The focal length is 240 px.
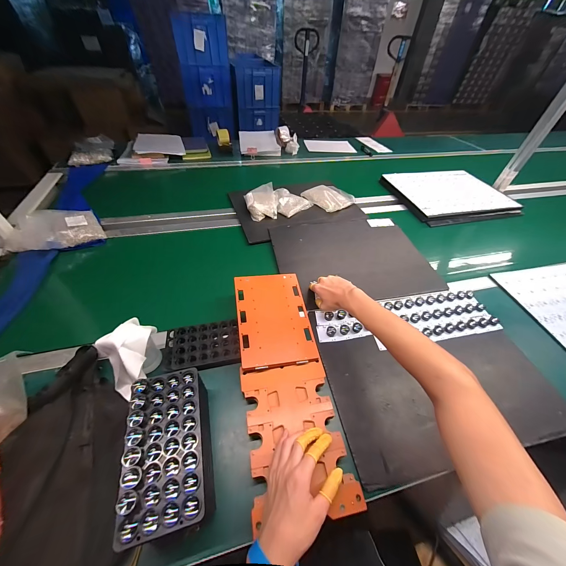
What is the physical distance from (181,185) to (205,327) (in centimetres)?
95.9

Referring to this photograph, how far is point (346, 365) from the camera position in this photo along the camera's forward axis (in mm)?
542

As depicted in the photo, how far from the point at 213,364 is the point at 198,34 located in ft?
7.717

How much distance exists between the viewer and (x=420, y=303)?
652 millimetres

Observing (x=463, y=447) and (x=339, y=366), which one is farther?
(x=339, y=366)

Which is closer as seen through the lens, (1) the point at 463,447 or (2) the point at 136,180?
(1) the point at 463,447

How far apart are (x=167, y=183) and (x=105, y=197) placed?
0.916 ft

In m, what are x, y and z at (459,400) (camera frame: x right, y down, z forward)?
(0.217, 0.144, 0.297)

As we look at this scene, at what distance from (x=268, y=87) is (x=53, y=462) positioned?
2.564 meters

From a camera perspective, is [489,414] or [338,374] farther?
[338,374]

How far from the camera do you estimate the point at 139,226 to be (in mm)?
824

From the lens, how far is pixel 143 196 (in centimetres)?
116.4

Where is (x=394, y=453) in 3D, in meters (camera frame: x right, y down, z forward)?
(0.200, 0.307, 0.433)

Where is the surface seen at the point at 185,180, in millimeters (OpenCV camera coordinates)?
(-494, -524, 1229)

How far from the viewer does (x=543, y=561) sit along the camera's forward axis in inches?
7.41

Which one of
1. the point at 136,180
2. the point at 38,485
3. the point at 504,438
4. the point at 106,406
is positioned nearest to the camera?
the point at 504,438

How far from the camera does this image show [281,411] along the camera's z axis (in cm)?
44.3

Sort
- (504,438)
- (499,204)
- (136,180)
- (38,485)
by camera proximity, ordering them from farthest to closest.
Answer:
(136,180) > (499,204) > (38,485) > (504,438)

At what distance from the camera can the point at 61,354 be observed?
1.664 ft

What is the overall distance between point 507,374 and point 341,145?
1.359 m

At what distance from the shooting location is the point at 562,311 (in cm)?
67.1

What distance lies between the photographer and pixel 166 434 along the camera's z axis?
0.348 meters

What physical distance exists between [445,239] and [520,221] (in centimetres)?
78.3
